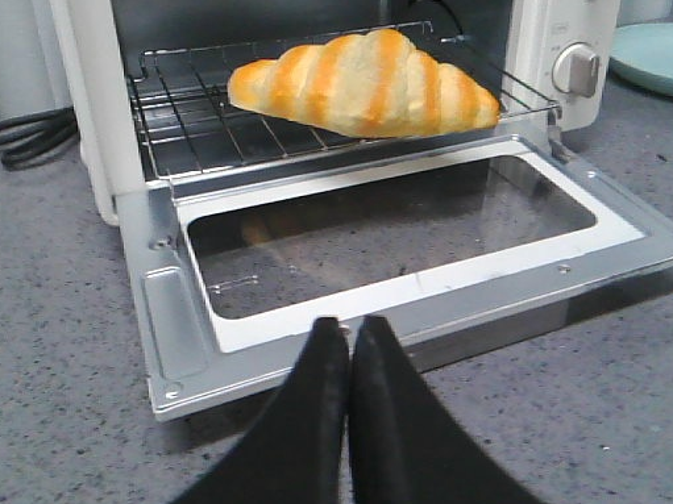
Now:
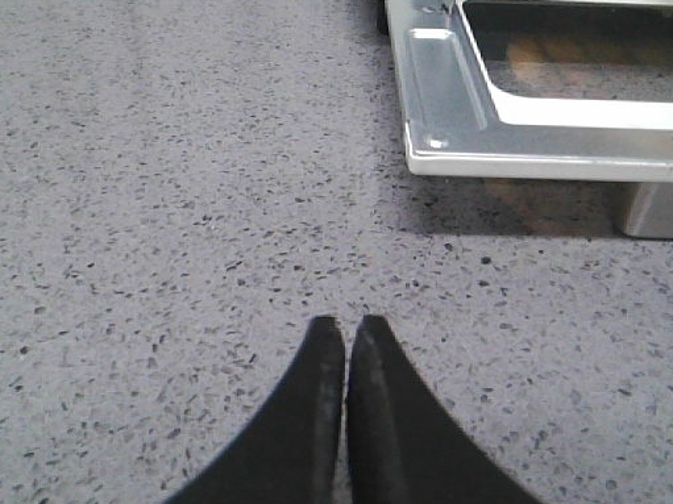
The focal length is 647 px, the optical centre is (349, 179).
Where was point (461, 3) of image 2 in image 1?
[186, 227]
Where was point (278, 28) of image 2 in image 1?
[36, 261]
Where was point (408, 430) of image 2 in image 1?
on the gripper
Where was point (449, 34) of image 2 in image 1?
[176, 270]
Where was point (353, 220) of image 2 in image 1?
[128, 457]
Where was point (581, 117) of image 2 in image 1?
[278, 329]
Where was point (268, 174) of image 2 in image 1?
[48, 434]
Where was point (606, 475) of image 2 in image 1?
out of view
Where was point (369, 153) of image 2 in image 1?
[134, 382]
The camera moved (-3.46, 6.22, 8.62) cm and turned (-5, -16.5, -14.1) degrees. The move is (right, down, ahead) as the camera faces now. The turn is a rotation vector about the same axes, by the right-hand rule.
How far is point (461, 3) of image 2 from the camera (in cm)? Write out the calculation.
In image 1: (186, 227)
Lens distortion: small
Corrected for the turn = (186, 227) rotated by (5, 16.5, 14.1) degrees = (374, 153)
Disparity in y = 153 - 3 = 150 px
Pixels from centre = 153 - 179 = -26 px
Depth = (focal length * move down - pixels from centre * move ahead) / disparity = (647 * 6.22 - (-26) * 8.62) / 150 = (4024.34 - (-224.12)) / 150 = 4248.46 / 150 = 28.3 cm
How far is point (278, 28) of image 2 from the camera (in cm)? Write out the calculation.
In image 1: (36, 261)
Lens distortion: small
Corrected for the turn = (36, 261) rotated by (5, 16.5, 14.1) degrees = (239, 150)
Disparity in y = 150 - 28 = 122 px
Pixels from centre = 150 - 179 = -29 px
Depth = (focal length * move down - pixels from centre * move ahead) / disparity = (647 * 6.22 - (-29) * 8.62) / 122 = (4024.34 - (-249.98)) / 122 = 4274.32 / 122 = 35.0 cm
